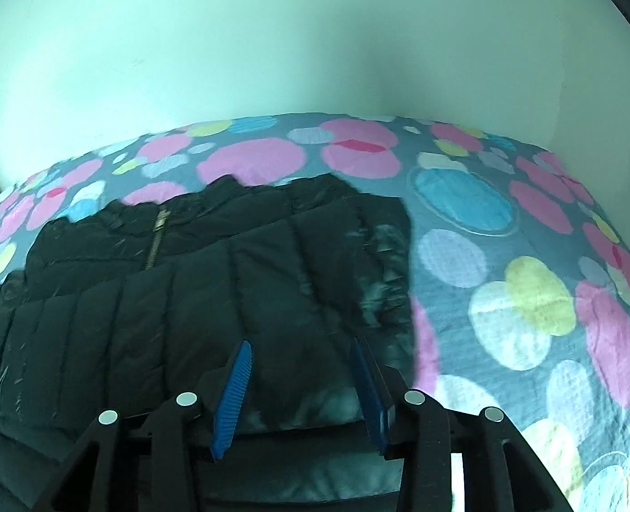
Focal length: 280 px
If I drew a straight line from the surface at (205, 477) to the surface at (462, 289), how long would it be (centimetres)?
Roughly 23.7 centimetres
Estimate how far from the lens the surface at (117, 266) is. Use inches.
Roughly 8.3 inches
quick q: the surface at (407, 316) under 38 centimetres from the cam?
Yes
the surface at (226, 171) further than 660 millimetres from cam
No
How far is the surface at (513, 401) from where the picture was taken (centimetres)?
Roughly 14.2 centimetres
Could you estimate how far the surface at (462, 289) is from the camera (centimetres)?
Roughly 22.0 centimetres
